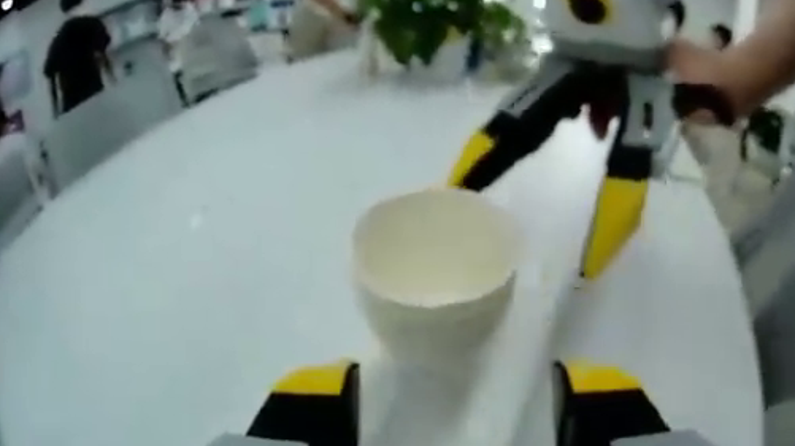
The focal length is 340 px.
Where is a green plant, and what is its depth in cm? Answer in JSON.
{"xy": [418, 11], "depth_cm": 60.6}
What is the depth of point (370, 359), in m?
0.222
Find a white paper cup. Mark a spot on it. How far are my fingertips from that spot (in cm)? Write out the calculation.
Where the fingertips would meet: pixel (439, 351), depth ~ 12.4 cm
White paper cup: pixel (435, 251), depth ~ 13.2 cm
Forward = object depth - fingertip depth = 13.2 - 12.4 = 0.8 cm
Right of the fingertips ~ -0.2 cm
Down from the fingertips ~ -3.9 cm
Distance = sqrt(forward**2 + right**2 + down**2) = sqrt(0.8**2 + (-0.2)**2 + (-3.9)**2) = 4.0 cm
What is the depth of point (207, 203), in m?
0.365
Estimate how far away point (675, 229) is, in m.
0.342
